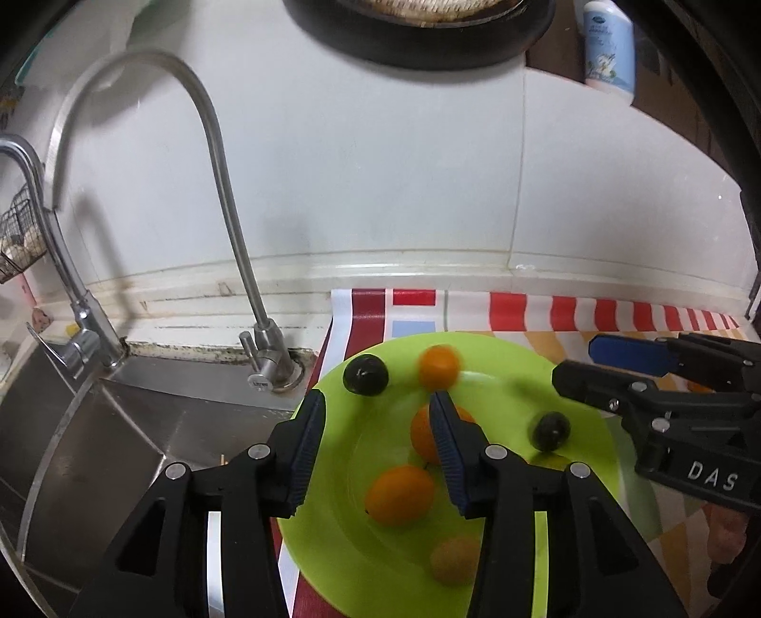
Q: Let's figure out how wide the dark fruit located at column 365, row 374 is.
[a] 0.062 metres
[b] 0.007 metres
[c] 0.030 metres
[d] 0.015 metres
A: c
Q: Guess how far the dark fruit located at column 365, row 374 is from the lens.
[a] 0.189 metres
[b] 0.489 metres
[c] 0.304 metres
[d] 0.787 metres
A: a
Q: need distance the green plate located at column 368, row 569 to the dark fruit located at column 365, row 374
[a] 0.324 metres
[b] 0.198 metres
[c] 0.075 metres
[d] 0.122 metres
A: d
